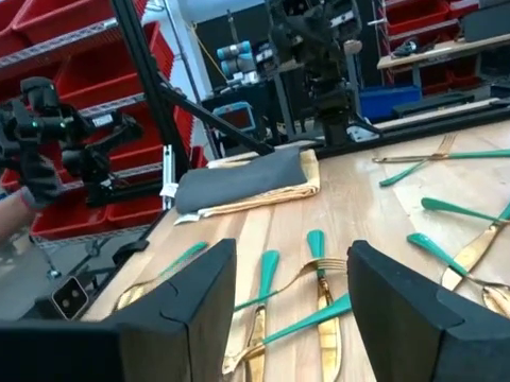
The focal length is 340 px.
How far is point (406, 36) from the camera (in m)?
3.308
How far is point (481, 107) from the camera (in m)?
0.707
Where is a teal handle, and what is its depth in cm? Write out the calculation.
Pixel: (418, 239)
Endpoints: (411, 234), (468, 271)
Apparent size = √((468 - 411)² + (271 - 234)²) = 68 px
Real size ≈ 7.5 cm
Depth = focal length × real size / apparent size = 340 × 7.5 / 68 = 37.5 cm
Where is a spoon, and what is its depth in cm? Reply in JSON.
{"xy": [507, 301], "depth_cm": 27.8}
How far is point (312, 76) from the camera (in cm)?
64.5
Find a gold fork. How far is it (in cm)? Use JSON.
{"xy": [333, 264], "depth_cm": 38.1}
